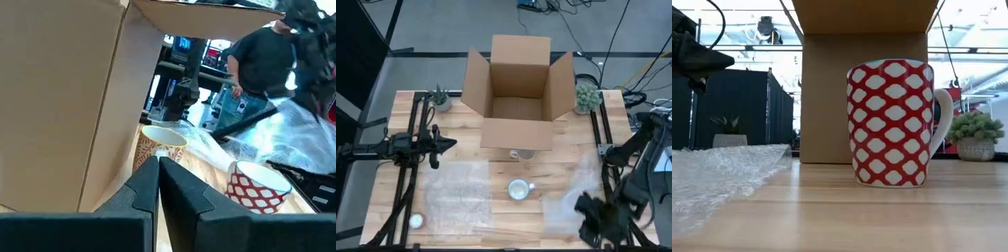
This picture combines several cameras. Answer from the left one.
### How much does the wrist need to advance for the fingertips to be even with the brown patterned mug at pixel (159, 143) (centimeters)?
21.3 centimeters ahead.

